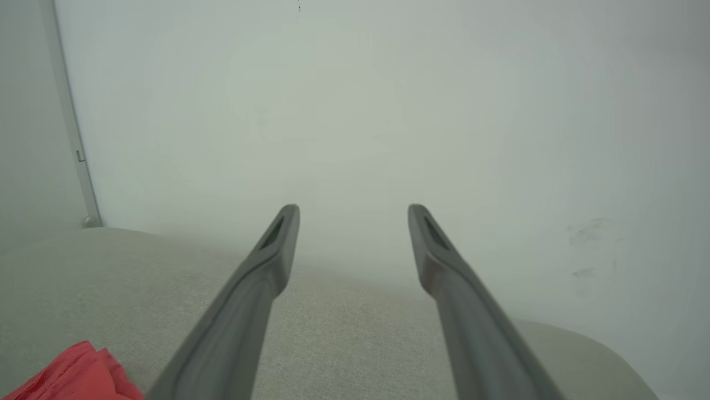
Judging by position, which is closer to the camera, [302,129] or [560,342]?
[560,342]

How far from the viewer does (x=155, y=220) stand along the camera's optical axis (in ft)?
2.805

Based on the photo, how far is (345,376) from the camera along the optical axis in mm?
312

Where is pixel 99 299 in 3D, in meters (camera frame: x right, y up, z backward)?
(-0.373, -0.146, -0.386)

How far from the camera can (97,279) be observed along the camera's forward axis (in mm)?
429

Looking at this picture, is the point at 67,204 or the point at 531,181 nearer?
the point at 531,181

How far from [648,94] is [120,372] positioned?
33.76 inches

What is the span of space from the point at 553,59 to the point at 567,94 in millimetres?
68

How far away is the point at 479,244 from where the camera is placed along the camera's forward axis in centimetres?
60.8

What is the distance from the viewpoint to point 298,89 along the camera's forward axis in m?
0.617

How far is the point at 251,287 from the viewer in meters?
0.072

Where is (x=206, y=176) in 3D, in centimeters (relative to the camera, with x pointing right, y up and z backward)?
(-40.9, 6.7, -74.9)

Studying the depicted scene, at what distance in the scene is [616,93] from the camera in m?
0.471

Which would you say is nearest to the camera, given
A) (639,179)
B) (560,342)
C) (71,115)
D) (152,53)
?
(560,342)

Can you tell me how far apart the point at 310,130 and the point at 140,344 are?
1.593 ft

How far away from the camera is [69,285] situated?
0.406m

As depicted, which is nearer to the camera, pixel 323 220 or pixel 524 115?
pixel 524 115

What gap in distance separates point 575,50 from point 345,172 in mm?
488

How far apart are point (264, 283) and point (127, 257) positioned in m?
0.595

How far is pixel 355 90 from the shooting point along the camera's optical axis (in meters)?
0.586

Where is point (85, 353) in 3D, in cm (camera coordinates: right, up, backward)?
(-25.2, -14.4, -24.2)

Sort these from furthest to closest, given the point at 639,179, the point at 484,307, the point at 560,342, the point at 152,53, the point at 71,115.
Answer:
the point at 71,115, the point at 152,53, the point at 639,179, the point at 560,342, the point at 484,307

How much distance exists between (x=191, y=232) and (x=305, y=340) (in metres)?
0.642
